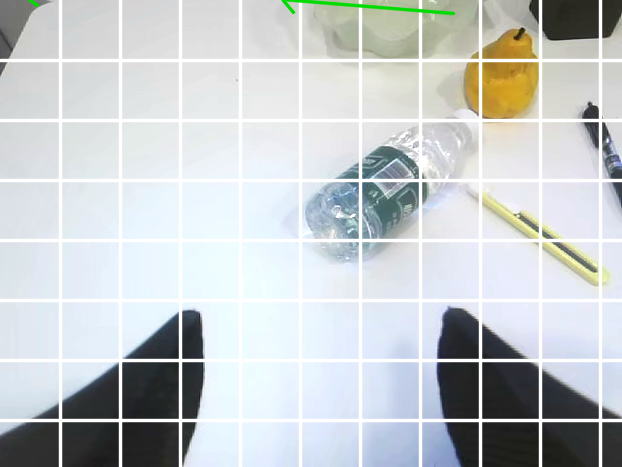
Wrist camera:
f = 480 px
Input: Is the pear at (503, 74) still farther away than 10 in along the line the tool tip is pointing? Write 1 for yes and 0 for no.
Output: 1
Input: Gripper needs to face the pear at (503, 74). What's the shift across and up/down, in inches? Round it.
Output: Right: 7 in, up: 1 in.
